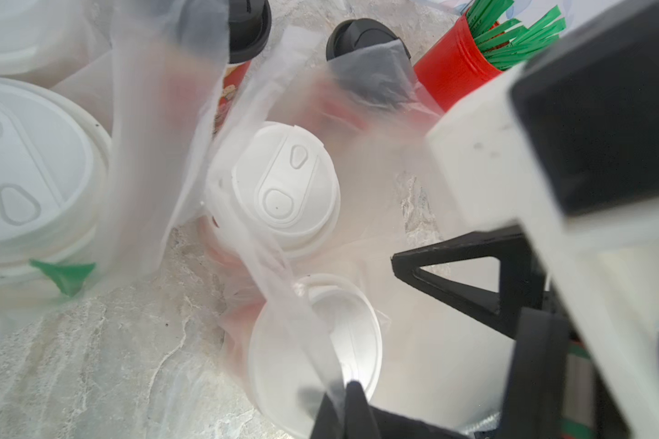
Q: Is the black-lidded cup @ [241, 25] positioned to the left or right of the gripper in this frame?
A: Left for the black-lidded cup @ [241, 25].
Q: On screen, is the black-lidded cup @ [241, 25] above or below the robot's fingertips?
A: In the picture, the black-lidded cup @ [241, 25] is above the robot's fingertips.
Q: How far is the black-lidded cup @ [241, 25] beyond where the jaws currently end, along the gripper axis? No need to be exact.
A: The black-lidded cup @ [241, 25] is 18 cm ahead.
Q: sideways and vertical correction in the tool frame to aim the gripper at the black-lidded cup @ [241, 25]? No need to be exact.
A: Move the gripper 7 cm left and 10 cm up.
